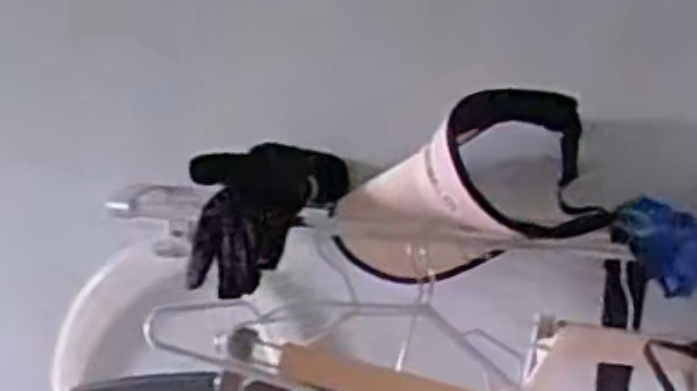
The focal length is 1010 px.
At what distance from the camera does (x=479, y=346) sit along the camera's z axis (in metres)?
0.877

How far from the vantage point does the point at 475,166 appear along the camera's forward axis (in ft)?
3.261

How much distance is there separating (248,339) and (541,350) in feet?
0.793

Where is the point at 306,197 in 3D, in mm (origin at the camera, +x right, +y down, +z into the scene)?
(-39, 2, 983)

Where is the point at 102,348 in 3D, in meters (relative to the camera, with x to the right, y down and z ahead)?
(-0.262, 0.164, 1.087)

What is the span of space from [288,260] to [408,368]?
145 mm

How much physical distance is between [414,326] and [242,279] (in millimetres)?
160

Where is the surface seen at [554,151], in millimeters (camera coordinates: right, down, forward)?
(195, -41, 956)

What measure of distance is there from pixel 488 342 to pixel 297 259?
0.609 feet

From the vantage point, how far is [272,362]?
84.4 cm

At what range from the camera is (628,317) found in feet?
2.867

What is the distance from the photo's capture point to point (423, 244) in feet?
2.917

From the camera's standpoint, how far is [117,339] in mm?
1086

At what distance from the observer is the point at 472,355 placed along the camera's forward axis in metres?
0.874

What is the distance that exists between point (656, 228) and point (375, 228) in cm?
24.9

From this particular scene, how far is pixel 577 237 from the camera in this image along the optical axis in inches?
36.74

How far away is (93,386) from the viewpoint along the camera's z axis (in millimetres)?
1039
